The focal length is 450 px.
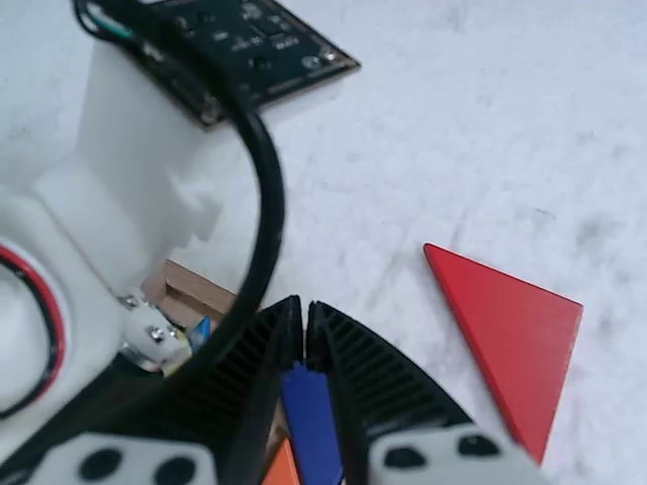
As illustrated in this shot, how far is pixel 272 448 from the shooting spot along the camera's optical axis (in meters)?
0.176

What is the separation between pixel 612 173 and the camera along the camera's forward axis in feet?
0.762

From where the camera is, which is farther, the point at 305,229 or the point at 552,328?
the point at 305,229

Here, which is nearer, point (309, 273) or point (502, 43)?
point (309, 273)

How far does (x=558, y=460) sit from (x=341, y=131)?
18.1 cm

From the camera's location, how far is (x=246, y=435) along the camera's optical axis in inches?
3.29

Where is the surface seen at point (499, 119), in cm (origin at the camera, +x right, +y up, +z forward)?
(9.0, 6.7, 24.7)

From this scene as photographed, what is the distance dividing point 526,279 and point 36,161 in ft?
0.835

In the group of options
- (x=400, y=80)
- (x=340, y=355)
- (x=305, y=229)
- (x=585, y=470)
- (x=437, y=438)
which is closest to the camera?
(x=437, y=438)

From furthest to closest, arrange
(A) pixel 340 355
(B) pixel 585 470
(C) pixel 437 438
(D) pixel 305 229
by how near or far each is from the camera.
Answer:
(D) pixel 305 229, (B) pixel 585 470, (A) pixel 340 355, (C) pixel 437 438

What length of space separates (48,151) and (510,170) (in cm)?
24.3

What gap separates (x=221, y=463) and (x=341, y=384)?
3.0cm

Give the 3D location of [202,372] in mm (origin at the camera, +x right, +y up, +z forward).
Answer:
(-27, -27, 96)

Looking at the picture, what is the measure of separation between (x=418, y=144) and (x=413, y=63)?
58mm

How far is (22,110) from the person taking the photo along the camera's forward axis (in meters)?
0.257

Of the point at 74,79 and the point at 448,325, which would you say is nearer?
the point at 448,325

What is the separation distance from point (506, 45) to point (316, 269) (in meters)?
0.179

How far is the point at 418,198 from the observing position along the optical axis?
22.8 centimetres

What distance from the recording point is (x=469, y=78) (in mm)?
260

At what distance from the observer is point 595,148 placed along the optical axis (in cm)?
23.9

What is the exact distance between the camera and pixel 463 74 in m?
0.261

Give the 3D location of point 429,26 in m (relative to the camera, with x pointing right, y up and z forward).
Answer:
(0.058, 0.131, 0.278)

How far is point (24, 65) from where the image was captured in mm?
272
